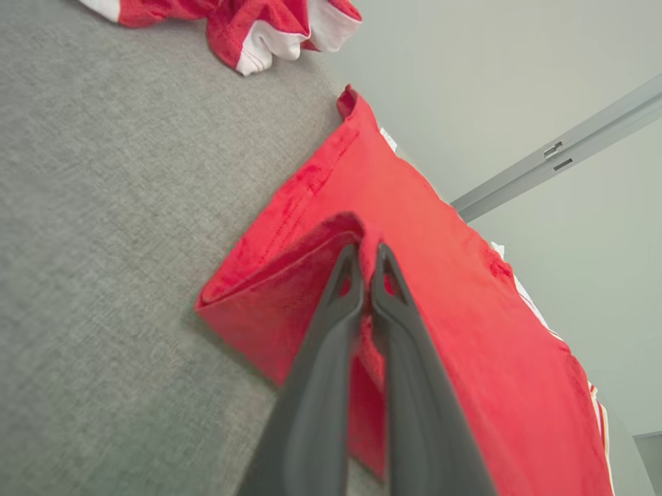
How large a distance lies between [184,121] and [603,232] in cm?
80.4

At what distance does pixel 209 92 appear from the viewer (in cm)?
17.8

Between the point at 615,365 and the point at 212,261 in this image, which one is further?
the point at 615,365

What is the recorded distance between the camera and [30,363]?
0.093 metres

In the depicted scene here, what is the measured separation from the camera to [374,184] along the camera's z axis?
0.230 m

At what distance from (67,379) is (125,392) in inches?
0.62

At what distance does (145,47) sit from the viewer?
16.3 cm

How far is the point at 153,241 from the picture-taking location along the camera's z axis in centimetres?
12.7

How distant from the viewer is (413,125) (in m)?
0.616

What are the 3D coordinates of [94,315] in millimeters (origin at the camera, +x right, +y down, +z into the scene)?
(-72, 20, 107)

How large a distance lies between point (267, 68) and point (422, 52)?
42.4 centimetres

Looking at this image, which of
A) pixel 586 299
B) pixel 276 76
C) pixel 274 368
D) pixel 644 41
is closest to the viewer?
pixel 274 368

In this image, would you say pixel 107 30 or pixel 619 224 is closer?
pixel 107 30

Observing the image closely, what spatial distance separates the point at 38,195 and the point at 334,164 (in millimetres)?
145

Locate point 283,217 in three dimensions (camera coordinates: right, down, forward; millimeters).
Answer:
(-23, -15, 169)

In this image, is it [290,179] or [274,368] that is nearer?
[274,368]

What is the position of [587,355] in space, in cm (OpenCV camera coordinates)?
(67.7, 28.8, 84.2)

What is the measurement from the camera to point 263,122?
0.198 metres

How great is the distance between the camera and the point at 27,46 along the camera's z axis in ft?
0.414

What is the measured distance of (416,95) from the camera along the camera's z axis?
584 millimetres

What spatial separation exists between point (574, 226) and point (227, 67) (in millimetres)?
734

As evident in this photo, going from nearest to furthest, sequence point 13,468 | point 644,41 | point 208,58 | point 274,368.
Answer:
1. point 13,468
2. point 274,368
3. point 208,58
4. point 644,41

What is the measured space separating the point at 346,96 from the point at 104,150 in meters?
0.208
